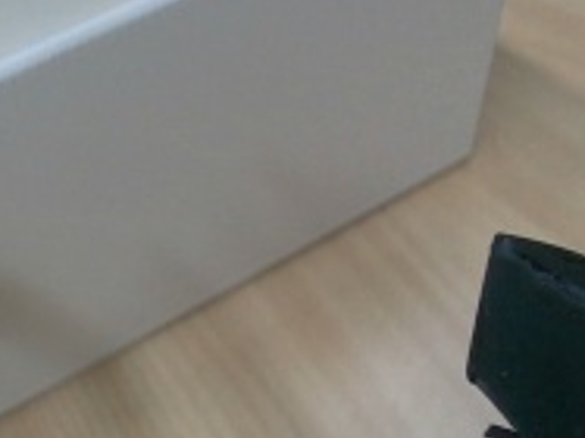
Check which of point (477, 67) and point (289, 42) is farther from the camera.
Point (477, 67)
Which object lies further away from the lens, point (176, 430) or point (186, 51)?
Point (176, 430)
Say the depth of point (208, 7). [millimeters]
Roughly 192 millimeters
Work out how far point (76, 107) is from the camera's viewpoint. [millimeters]
Roughly 185 millimeters
How far from the camera would you say point (580, 92) is? [millimeters]
Roughly 359 millimeters
Checking: how far is point (176, 430) from point (289, 42)? [millimeters]
Roughly 144 millimeters
Give the 3D distance separating point (186, 51) and point (76, 107). [millimeters]
Roughly 36 millimeters
